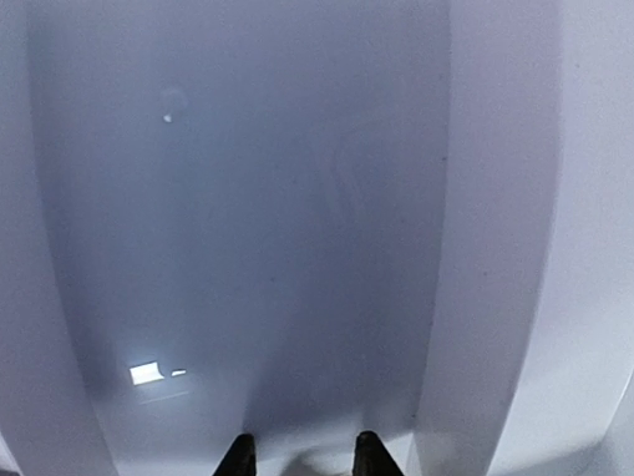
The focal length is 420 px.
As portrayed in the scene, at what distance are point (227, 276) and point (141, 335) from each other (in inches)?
0.90

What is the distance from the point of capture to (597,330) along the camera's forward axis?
97 millimetres

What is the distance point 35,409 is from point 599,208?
126mm

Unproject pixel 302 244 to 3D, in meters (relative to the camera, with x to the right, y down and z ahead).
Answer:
(-0.003, 0.001, 0.078)

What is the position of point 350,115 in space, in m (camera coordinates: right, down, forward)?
(0.006, -0.021, 0.071)

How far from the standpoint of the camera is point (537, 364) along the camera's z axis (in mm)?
97

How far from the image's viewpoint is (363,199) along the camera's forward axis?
7.7 cm

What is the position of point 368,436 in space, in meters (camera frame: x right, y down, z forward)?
(0.012, 0.045, 0.088)

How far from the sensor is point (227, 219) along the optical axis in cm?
7.4

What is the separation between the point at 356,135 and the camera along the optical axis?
7.3cm

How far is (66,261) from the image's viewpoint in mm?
72

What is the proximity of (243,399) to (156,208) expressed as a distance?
4.5cm

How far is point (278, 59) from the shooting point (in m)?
0.067

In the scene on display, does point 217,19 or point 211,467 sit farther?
point 211,467

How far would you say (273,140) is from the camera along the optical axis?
0.233ft

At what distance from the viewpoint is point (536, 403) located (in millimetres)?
102

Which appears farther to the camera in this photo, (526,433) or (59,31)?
(526,433)

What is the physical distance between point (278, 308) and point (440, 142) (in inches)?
1.74

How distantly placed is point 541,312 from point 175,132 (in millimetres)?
90

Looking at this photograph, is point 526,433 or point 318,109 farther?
point 526,433
